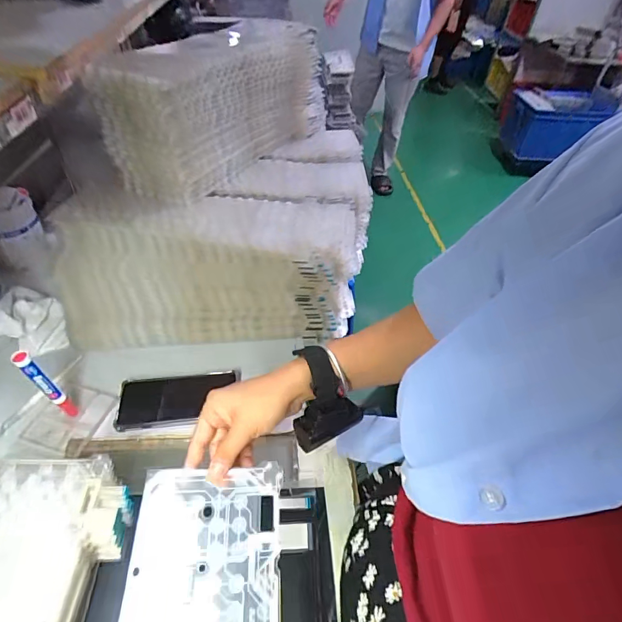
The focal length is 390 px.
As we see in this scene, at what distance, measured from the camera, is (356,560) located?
345 millimetres

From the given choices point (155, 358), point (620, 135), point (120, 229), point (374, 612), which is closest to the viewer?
point (620, 135)

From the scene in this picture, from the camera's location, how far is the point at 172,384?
574mm

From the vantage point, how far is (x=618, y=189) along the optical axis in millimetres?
183

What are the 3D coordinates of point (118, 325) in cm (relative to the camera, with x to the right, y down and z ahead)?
(-29.9, 2.3, 60.8)

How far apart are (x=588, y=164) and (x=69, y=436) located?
24.25 inches

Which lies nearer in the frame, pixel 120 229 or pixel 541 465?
pixel 541 465

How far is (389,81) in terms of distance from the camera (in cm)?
219.4

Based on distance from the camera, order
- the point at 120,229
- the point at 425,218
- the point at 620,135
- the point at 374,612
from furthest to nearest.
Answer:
the point at 425,218 > the point at 120,229 > the point at 374,612 > the point at 620,135

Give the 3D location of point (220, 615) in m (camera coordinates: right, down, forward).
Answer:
(-0.071, 0.241, 0.309)

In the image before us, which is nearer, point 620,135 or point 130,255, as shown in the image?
point 620,135

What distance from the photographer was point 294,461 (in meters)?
0.514

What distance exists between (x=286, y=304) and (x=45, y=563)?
398mm

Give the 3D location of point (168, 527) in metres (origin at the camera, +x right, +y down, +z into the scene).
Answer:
(-0.124, 0.189, 0.341)

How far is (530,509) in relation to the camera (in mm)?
181

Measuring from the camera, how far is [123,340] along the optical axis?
24.23 inches

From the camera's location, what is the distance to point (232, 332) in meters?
0.627

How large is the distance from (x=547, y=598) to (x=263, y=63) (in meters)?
0.749

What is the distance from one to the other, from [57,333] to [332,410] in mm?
493

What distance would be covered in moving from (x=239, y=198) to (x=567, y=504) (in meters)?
0.584

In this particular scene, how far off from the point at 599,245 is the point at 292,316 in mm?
460

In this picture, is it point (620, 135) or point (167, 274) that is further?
point (167, 274)

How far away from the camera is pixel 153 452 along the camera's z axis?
52.7 cm
